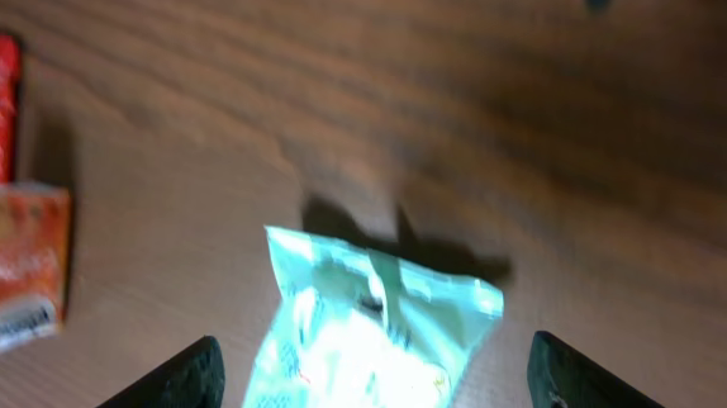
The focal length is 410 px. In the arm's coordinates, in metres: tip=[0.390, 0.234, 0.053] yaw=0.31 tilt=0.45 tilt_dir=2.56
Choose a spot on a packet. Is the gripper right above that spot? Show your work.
Packet: pixel (381, 326)
Going straight down, the gripper lands at: (403, 320)
Error right in the picture ≈ -0.007 m
Error up in the picture ≈ -0.002 m
Picture right, in the arm's axes = (cos(yaw), sin(yaw)) = (cos(0.31), sin(0.31)) = (0.952, 0.305)
Picture up, in the arm's axes = (-sin(yaw), cos(yaw)) = (-0.305, 0.952)
Move = error right * picture right + error up * picture up = -0.007 * (0.952, 0.305) + (-0.002) * (-0.305, 0.952) = (-0.006, -0.004) m
Goal = tip + move = (0.390, 0.234) + (-0.006, -0.004) = (0.384, 0.230) m
Length of the move = sqrt((-0.006)^2 + (-0.004)^2) = 0.007 m
Lined up (within 0.02 m)? 0.007 < 0.02, so yes
